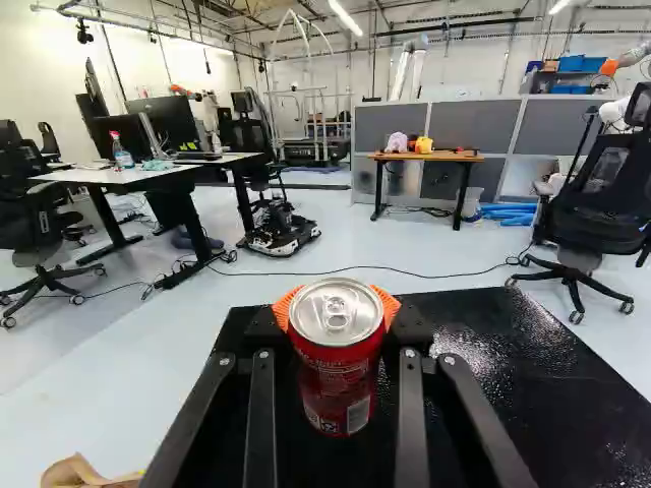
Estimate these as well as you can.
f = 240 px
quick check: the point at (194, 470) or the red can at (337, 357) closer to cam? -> Comparing the point at (194, 470) and the red can at (337, 357), the smaller distance from the camera belongs to the point at (194, 470).
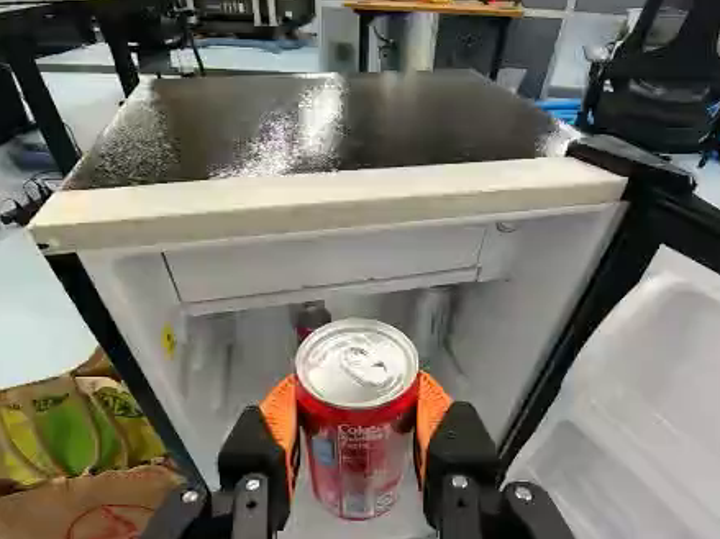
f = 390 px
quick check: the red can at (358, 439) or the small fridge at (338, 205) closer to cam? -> Comparing the red can at (358, 439) and the small fridge at (338, 205), the smaller distance from the camera belongs to the red can.
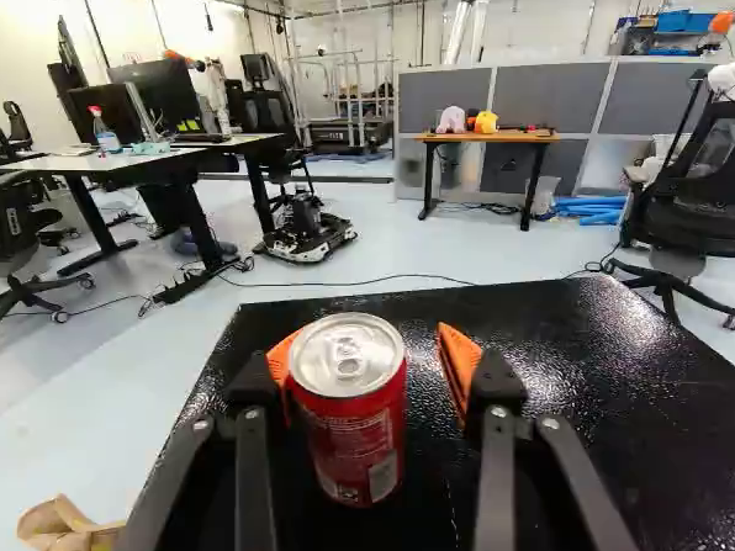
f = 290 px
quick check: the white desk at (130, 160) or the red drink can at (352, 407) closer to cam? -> Comparing the white desk at (130, 160) and the red drink can at (352, 407), the smaller distance from the camera belongs to the red drink can.
